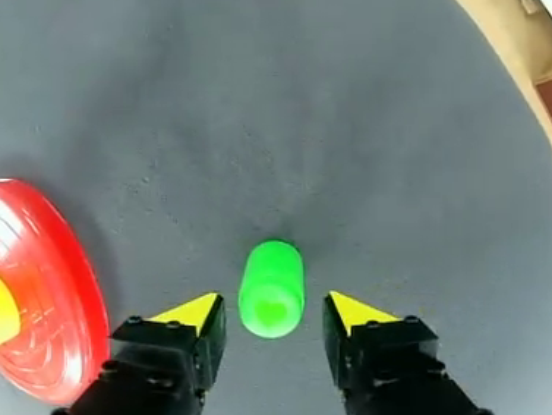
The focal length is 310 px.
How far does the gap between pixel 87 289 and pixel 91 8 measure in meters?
0.179

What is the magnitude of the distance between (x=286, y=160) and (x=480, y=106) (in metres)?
0.115

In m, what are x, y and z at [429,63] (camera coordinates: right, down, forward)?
(0.082, -0.076, 0.138)

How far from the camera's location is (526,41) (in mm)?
765

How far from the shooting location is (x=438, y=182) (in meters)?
0.147

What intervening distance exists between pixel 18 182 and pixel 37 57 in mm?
88

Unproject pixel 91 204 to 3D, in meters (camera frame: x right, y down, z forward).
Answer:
(-0.109, 0.000, 0.160)

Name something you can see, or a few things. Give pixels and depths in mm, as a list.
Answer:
- green cylinder (271,288): 111 mm

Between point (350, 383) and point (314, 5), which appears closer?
point (350, 383)

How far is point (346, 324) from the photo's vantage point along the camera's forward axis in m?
0.092

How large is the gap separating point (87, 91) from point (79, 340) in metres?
0.150

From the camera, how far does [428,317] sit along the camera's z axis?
157mm

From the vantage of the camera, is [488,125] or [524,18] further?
[524,18]

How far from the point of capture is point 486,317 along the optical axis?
155 millimetres

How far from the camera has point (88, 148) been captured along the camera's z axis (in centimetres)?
15.5

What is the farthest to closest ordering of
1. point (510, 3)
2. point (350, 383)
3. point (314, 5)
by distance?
point (510, 3) → point (314, 5) → point (350, 383)

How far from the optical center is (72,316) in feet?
0.479

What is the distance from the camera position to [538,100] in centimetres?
80.3
